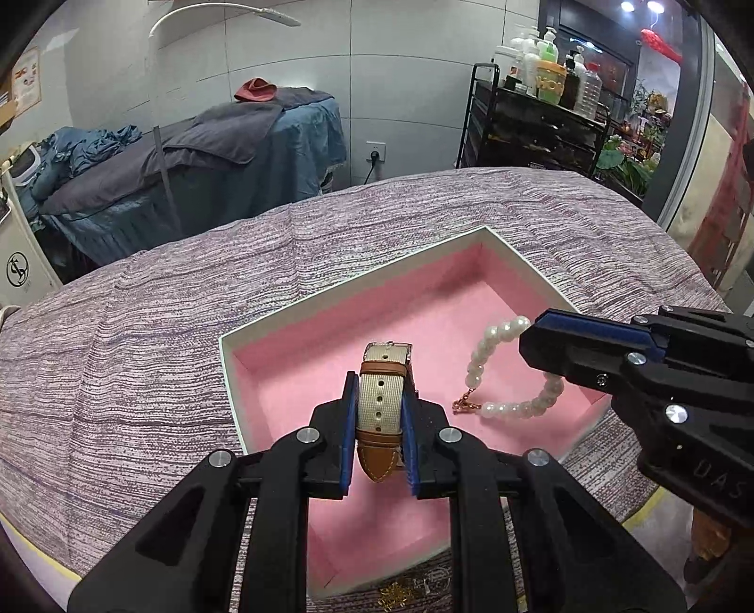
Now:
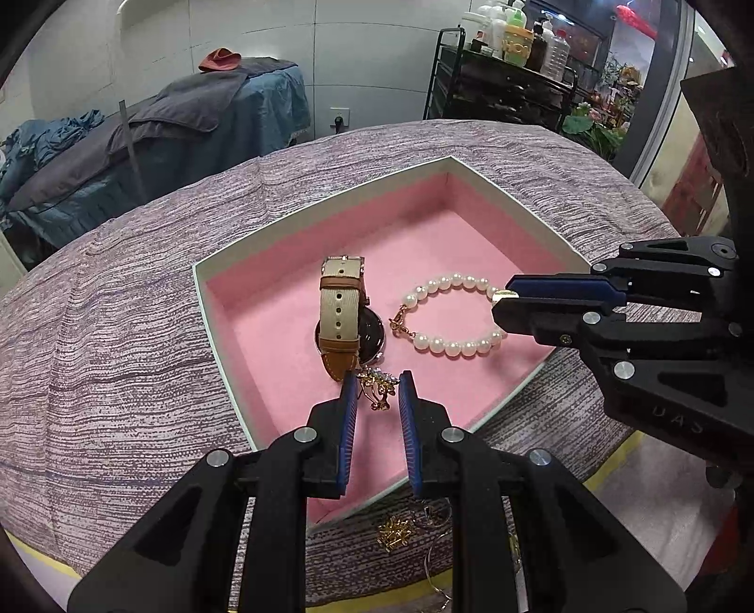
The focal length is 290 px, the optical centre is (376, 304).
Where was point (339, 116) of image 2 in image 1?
[375, 151]
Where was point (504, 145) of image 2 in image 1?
[539, 199]
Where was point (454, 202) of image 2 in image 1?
[486, 272]
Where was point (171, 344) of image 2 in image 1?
[197, 400]
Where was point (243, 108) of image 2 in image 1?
[279, 141]
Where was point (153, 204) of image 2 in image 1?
[184, 244]
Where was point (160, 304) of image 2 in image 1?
[188, 357]
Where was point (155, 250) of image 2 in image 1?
[184, 297]
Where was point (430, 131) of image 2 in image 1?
[465, 184]
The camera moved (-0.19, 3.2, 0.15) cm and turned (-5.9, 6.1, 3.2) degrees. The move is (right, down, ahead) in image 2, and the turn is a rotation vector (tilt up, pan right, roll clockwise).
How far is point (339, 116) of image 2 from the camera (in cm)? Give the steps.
Same point in image 1: (375, 151)
Lens distortion: too large to triangulate
Depth by eye ≈ 107.9 cm
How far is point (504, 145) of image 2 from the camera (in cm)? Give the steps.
Same point in image 1: (539, 199)
Lens distortion: too large to triangulate
Depth by eye ≈ 31.0 cm
